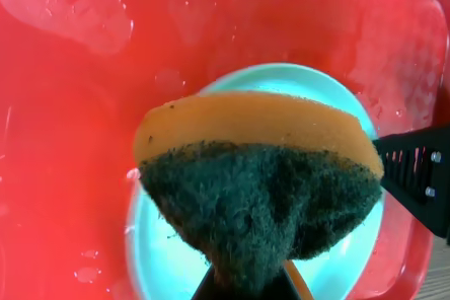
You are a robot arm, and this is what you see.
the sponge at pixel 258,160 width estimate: 5.0 cm
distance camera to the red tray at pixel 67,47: 15.4 cm
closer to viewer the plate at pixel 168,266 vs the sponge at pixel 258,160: the sponge
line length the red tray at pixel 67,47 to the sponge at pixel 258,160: 13.2 cm
